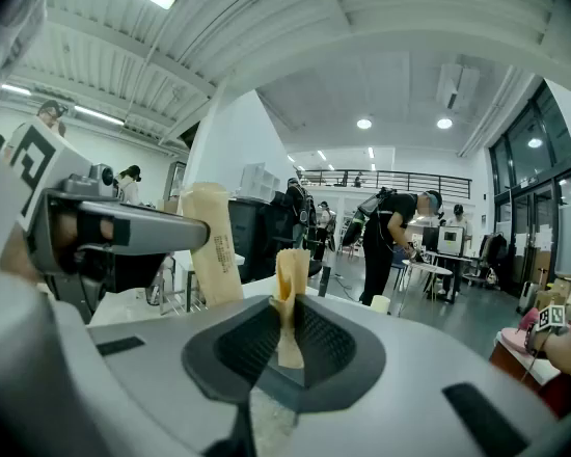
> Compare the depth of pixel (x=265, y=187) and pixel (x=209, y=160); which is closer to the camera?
Pixel (x=209, y=160).
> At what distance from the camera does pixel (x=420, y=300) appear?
Its depth is about 1.82 metres.
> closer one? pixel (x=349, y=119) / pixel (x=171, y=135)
pixel (x=171, y=135)
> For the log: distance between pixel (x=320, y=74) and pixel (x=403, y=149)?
They're about 4.43 metres apart.
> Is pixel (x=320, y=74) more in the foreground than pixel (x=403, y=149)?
yes
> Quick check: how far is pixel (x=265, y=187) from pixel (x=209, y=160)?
I get 1.77 metres.
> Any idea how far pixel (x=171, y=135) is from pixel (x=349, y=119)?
About 6.31 metres.
